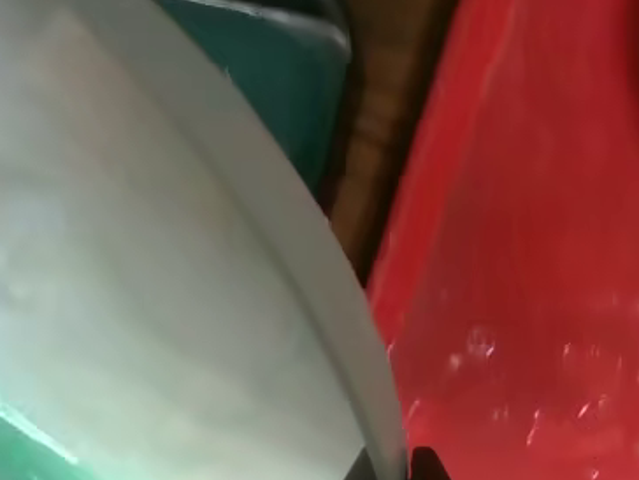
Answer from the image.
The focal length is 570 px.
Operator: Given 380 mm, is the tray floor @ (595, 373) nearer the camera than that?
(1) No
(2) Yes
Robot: (2)
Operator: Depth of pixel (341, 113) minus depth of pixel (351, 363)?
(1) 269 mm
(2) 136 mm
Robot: (2)
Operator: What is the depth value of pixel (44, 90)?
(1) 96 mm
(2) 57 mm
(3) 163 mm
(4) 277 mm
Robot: (1)
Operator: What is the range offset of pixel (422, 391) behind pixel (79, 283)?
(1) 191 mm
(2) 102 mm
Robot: (2)
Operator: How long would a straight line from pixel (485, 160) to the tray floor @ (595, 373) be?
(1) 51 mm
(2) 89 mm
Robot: (2)
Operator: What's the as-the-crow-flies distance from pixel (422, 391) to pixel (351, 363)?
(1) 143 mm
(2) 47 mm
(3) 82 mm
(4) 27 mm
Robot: (1)
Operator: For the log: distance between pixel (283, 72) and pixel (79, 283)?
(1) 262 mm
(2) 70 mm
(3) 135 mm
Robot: (3)
